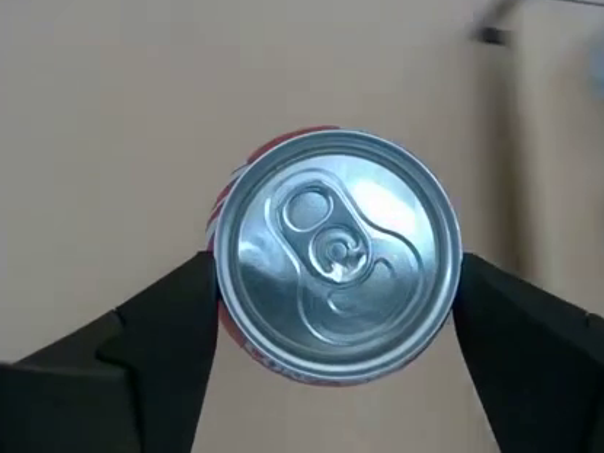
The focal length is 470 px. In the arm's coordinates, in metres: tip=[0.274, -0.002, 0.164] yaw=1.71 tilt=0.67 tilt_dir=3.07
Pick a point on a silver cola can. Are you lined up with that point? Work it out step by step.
Silver cola can: at (334, 236)
Going straight down, the gripper lands at: (337, 272)
Gap right in the image ≈ -0.003 m
Gap up in the image ≈ 0.006 m
Image right, in the arm's axes = (cos(yaw), sin(yaw)) = (cos(1.71), sin(1.71)) = (-0.139, 0.990)
Image up, in the arm's axes = (-sin(yaw), cos(yaw)) = (-0.990, -0.139)
Move = gap right × image right + gap up × image up = -0.003 × (-0.139, 0.990) + 0.006 × (-0.990, -0.139) = (-0.006, -0.004) m
New position = tip + move = (0.274, -0.002) + (-0.006, -0.004) = (0.268, -0.006) m
Distance to move = √((-0.006)² + (-0.004)²) = 0.007 m
Lined up (within 0.02 m)? 0.007 < 0.02, so yes
